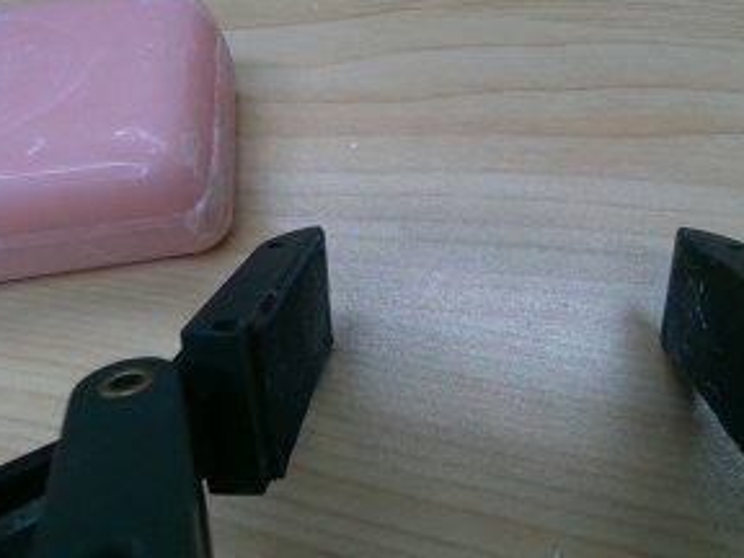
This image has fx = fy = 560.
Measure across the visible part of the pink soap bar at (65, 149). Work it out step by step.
Physical size ≈ 5.3 cm
Opposite edges: (49, 2), (78, 266)
Apparent size = √((78 − 49)² + (266 − 2)²) = 266 px
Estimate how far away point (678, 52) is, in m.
0.145
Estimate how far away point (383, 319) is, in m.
0.110
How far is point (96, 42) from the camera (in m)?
0.106
